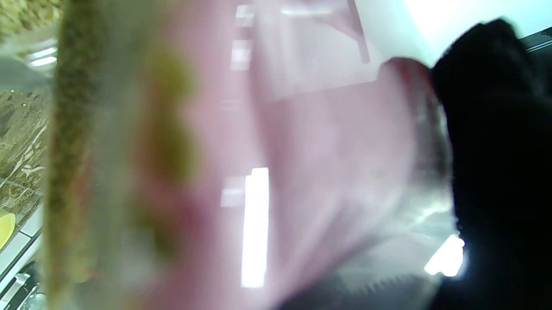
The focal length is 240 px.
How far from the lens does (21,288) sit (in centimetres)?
44.9

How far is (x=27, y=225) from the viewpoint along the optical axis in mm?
465

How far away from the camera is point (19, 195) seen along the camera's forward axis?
1.023 ft

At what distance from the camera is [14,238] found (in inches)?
17.75

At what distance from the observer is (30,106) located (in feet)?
0.711

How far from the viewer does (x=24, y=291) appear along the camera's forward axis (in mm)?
450

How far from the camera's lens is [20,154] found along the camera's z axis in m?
0.251

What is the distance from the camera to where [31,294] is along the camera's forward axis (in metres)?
0.453

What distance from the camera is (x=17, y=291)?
44.5 cm
